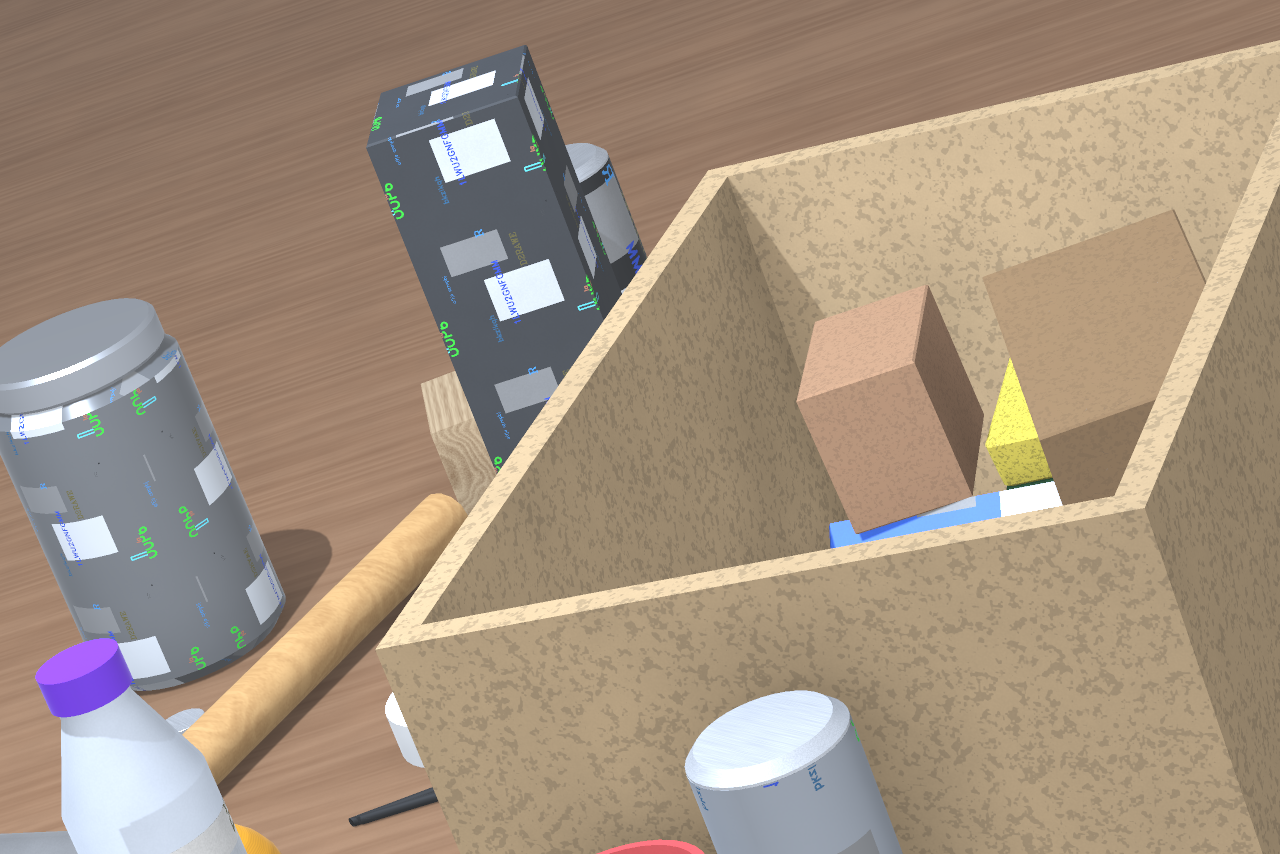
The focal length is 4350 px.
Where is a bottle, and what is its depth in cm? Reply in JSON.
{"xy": [128, 764], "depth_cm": 146.8}
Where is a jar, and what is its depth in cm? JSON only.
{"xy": [133, 493], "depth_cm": 183.9}
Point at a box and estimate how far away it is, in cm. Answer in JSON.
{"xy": [1097, 343], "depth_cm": 154.3}
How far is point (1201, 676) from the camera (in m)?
1.299
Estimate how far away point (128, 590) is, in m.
1.855
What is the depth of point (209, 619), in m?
1.865
